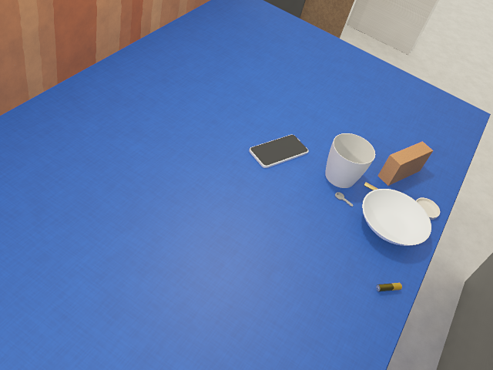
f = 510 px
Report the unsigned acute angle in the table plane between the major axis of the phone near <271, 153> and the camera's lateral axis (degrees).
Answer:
35
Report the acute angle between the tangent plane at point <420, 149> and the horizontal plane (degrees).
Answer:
0
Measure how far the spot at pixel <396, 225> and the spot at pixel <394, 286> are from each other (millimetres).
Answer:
175
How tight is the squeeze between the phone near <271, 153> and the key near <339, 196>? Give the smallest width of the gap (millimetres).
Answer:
131
